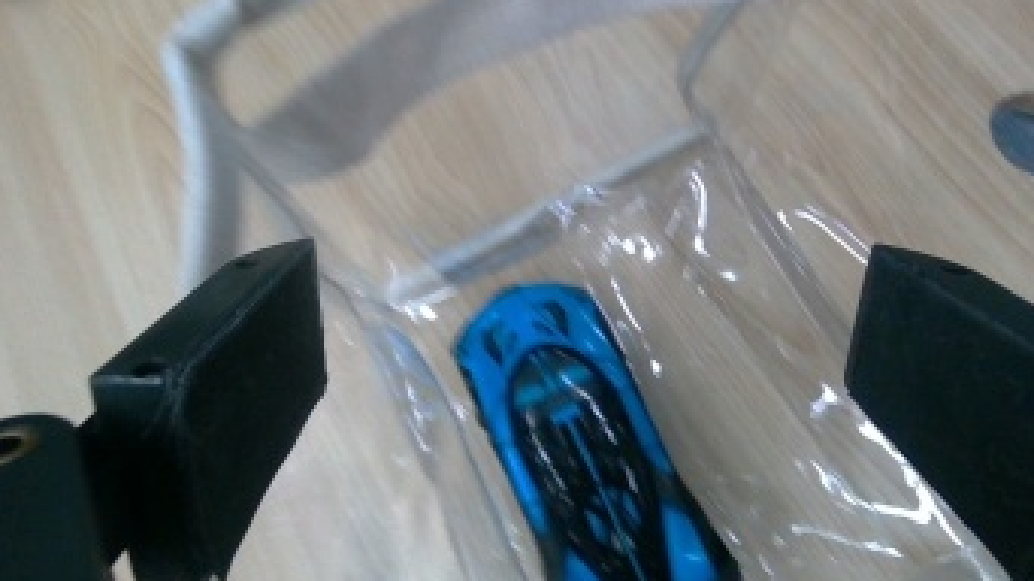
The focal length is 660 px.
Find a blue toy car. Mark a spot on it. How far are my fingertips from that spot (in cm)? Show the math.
Where the fingertips would meet: at (570, 286), depth ≈ 11.2 cm
Blue toy car: at (630, 543), depth ≈ 24.5 cm
Forward = object depth − fingertip depth = 24.5 − 11.2 = 13.3 cm
Right of the fingertips ≈ 3.3 cm
Down from the fingertips ≈ 10.4 cm
Straight-line distance = √(forward² + right² + down²) = √(13.3² + 3.3² + 10.4²) = 17.2 cm
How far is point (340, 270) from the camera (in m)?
0.32
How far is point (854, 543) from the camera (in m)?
0.27
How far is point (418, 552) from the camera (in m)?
0.28
